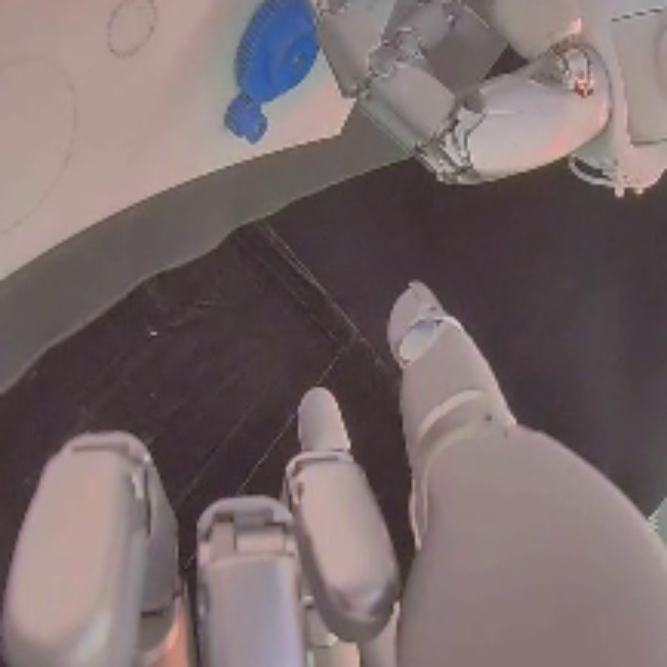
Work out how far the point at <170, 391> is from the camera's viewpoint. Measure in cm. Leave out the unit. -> 77.9
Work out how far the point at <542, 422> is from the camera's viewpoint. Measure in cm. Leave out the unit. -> 89.7
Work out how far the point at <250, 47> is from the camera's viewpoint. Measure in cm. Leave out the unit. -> 22.4
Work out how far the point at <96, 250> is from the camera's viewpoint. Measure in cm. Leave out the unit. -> 23.7
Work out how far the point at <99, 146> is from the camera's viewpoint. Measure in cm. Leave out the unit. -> 19.4
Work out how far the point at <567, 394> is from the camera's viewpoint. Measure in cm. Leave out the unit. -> 86.2
